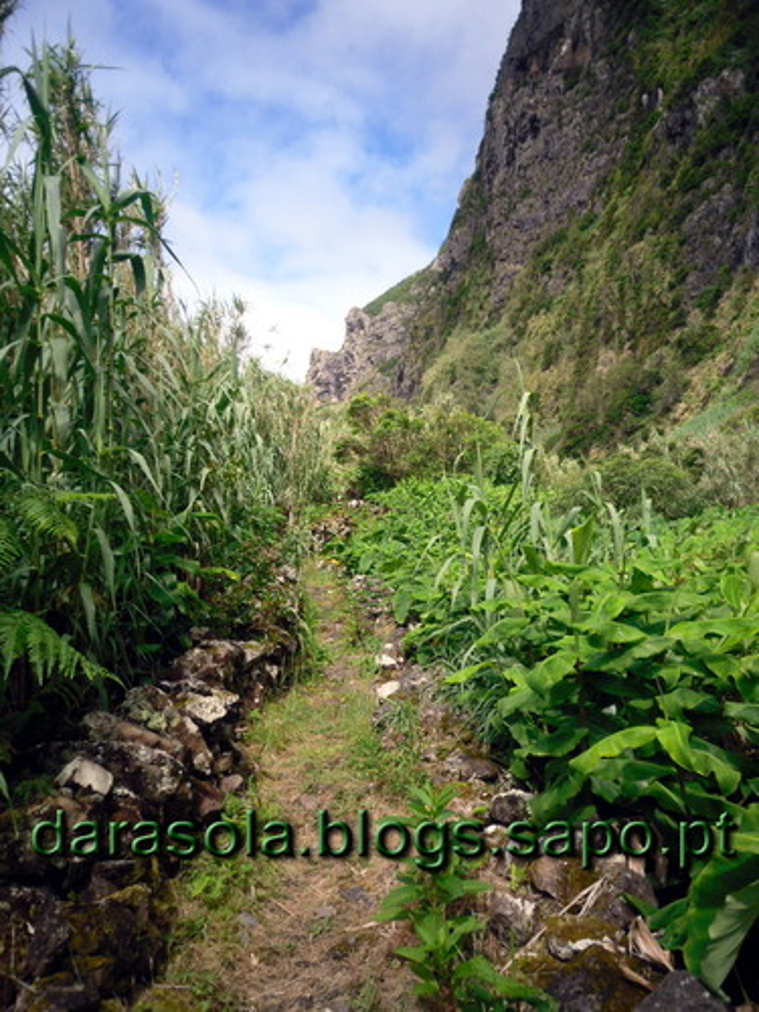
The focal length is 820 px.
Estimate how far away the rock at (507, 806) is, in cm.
370.0
